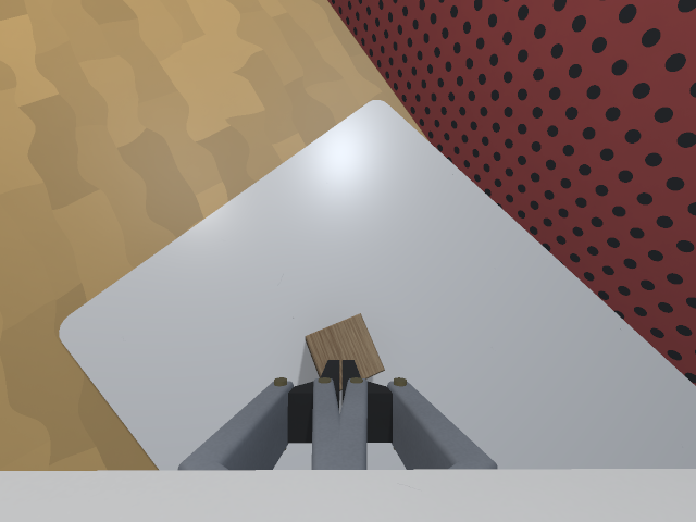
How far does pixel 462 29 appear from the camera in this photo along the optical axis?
2.027 ft

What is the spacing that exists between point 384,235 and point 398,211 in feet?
0.092

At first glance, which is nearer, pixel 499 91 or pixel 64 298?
pixel 64 298

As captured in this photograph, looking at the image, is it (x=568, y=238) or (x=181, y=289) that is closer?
(x=181, y=289)

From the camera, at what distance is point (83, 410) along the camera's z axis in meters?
0.228

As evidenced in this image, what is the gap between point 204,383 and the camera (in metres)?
0.239

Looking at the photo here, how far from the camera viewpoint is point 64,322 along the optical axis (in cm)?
24.0

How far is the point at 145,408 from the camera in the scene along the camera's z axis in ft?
0.755

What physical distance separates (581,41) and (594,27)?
21 millimetres

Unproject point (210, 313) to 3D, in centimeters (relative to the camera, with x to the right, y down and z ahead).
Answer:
(-10.6, 4.1, 25.4)

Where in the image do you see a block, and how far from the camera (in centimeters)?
(345, 347), 21.9 centimeters

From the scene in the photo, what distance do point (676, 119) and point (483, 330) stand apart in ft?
1.321

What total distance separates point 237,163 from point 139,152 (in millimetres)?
84

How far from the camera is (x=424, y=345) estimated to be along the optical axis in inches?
10.51

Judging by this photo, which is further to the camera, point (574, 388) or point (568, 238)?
point (568, 238)

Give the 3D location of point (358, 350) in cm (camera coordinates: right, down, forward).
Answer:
(0.7, 6.0, 21.9)

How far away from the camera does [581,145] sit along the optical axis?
52.7cm

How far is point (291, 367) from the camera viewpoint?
0.250 m
